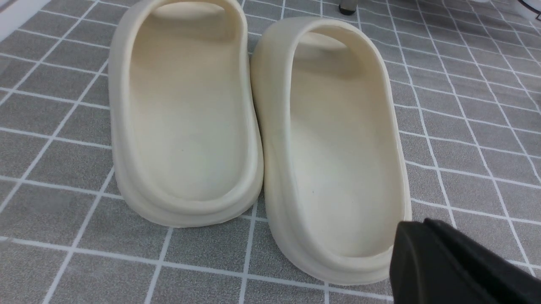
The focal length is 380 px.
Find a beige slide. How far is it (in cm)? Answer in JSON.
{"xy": [333, 139], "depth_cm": 29.2}
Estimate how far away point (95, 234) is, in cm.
22.5
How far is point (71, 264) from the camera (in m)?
0.211
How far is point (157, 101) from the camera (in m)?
0.282
